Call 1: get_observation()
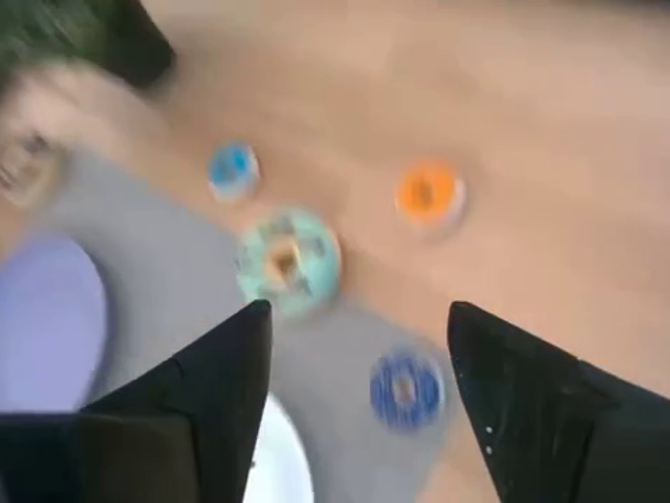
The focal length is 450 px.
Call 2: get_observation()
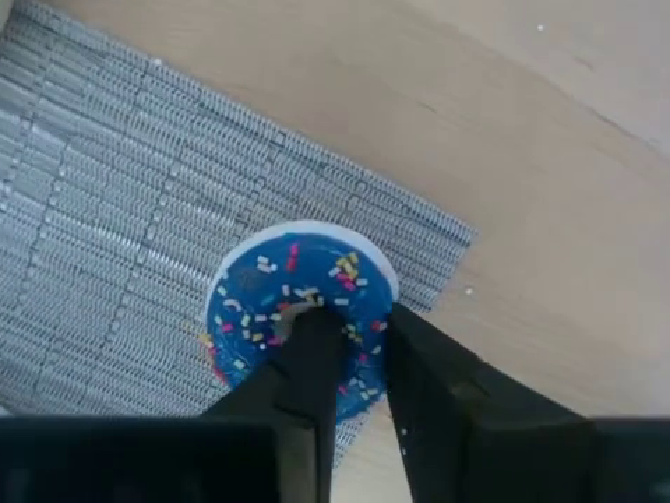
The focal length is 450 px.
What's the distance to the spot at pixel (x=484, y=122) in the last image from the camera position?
11 centimetres

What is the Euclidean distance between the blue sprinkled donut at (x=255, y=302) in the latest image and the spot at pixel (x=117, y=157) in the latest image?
5 centimetres

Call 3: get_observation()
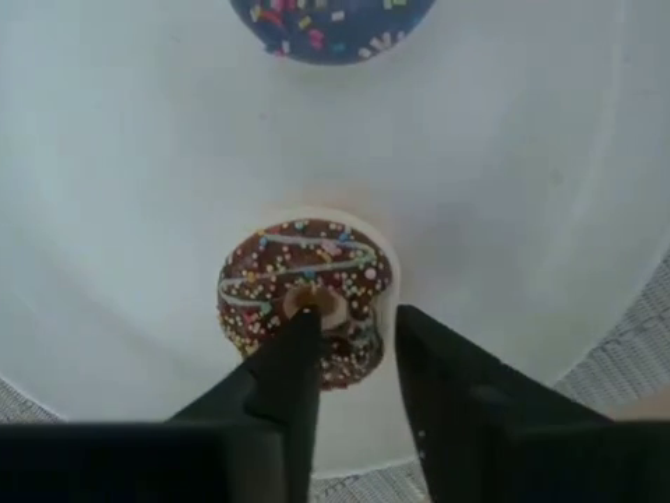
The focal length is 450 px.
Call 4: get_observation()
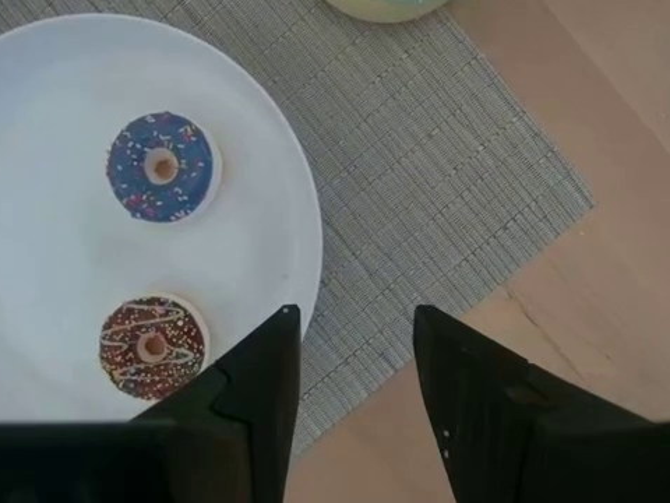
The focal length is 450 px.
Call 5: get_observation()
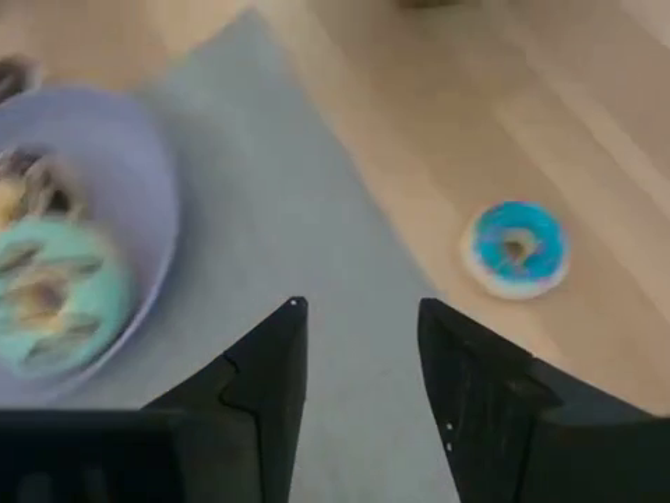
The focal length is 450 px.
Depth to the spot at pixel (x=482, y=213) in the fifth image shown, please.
24 centimetres

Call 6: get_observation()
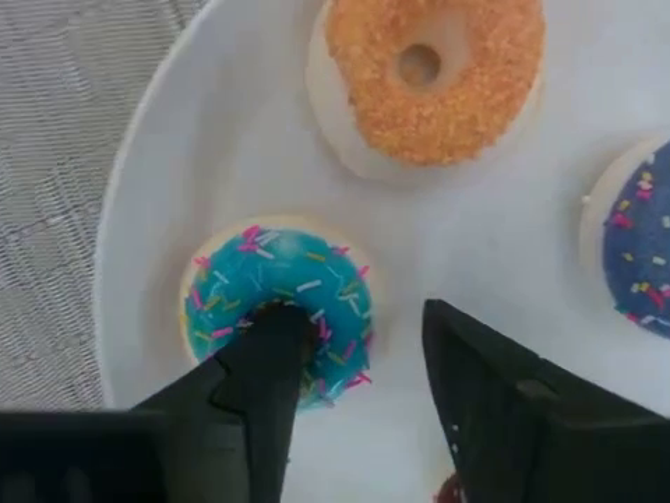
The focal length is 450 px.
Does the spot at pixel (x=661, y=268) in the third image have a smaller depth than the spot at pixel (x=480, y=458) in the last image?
No

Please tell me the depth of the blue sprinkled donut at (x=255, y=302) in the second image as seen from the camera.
10 centimetres

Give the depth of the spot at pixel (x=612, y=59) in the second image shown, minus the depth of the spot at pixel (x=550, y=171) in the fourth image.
-10 centimetres

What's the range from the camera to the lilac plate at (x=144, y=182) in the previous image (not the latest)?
28 centimetres

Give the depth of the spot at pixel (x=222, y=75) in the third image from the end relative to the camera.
19 centimetres

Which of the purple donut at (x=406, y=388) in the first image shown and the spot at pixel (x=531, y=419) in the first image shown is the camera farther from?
The purple donut at (x=406, y=388) in the first image shown

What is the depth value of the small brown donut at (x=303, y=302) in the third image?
10 centimetres

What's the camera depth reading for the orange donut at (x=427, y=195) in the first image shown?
32 centimetres

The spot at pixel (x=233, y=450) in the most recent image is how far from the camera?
5 centimetres

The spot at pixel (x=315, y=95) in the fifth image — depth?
28 centimetres

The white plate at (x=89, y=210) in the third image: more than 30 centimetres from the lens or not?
No

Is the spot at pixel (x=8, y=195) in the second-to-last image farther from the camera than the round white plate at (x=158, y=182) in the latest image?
Yes

